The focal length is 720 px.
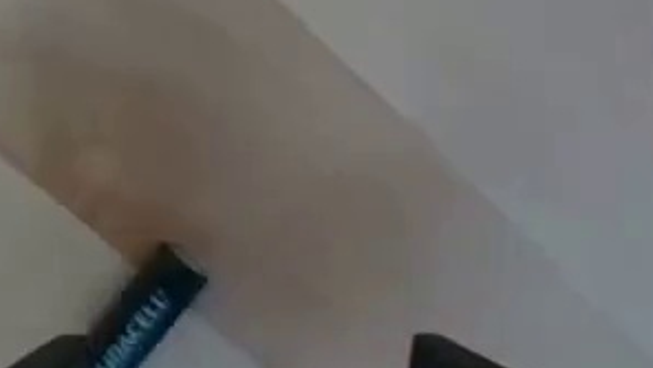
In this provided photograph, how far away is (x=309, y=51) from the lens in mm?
128

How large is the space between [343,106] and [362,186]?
0.049ft

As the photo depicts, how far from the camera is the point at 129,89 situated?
0.395ft

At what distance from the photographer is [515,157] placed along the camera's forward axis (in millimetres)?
142

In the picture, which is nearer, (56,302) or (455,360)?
(455,360)

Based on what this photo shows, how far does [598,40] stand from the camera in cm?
14.3

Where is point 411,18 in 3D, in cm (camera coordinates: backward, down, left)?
(-13.2, -2.8, -1.4)

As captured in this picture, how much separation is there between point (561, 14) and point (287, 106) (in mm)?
52

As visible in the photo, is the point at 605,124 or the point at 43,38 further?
the point at 605,124

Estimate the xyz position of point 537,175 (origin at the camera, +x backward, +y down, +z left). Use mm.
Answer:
(-144, -1, -38)

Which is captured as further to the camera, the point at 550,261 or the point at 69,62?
the point at 550,261

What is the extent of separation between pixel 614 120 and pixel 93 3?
0.320ft

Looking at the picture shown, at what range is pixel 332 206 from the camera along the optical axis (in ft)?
0.440

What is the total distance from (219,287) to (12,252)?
3.8 cm

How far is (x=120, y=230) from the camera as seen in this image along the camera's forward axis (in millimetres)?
124

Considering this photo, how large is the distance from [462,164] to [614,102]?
31 mm

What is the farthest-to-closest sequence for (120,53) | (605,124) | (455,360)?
1. (605,124)
2. (120,53)
3. (455,360)

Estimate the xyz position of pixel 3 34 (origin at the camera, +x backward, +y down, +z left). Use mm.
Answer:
(-113, -25, 53)

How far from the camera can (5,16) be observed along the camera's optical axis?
0.113m

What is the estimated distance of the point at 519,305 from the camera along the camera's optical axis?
14.8 centimetres

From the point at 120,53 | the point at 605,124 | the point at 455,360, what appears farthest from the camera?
the point at 605,124

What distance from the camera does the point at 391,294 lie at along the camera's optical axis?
0.140 m
